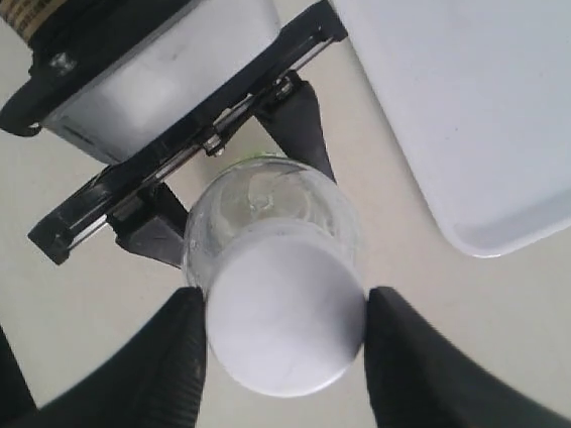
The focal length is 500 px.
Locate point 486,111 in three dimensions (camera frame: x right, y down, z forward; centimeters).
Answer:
(13.8, -7.0, 34.1)

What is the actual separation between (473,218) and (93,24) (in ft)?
0.888

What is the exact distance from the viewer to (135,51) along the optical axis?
12.8cm

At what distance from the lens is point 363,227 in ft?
1.135

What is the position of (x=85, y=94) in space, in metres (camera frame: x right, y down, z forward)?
(-0.052, -0.031, 0.129)

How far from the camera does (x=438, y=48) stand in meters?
0.340

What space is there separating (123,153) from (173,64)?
0.097 feet

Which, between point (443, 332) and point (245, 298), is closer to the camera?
point (245, 298)

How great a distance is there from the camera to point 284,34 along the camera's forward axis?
210 millimetres

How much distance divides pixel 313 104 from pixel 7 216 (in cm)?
25.6

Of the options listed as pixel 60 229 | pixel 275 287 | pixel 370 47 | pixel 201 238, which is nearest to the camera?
pixel 275 287

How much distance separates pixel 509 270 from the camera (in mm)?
345

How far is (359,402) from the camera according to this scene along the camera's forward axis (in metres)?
0.073

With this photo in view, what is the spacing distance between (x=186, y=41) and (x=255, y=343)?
0.083 metres

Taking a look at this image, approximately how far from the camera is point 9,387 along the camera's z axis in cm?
35.5

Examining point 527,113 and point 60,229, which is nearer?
point 60,229

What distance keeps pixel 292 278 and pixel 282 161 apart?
0.278ft

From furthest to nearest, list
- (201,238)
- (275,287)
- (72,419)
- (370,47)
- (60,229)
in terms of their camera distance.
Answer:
(370,47), (60,229), (201,238), (275,287), (72,419)

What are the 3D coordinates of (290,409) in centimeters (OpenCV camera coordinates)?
(0.1, 4.1, 10.7)

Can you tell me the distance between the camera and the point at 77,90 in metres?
0.129

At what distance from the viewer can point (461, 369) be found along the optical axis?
0.270 ft

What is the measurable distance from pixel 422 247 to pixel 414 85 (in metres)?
0.112

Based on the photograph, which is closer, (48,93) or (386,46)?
(48,93)
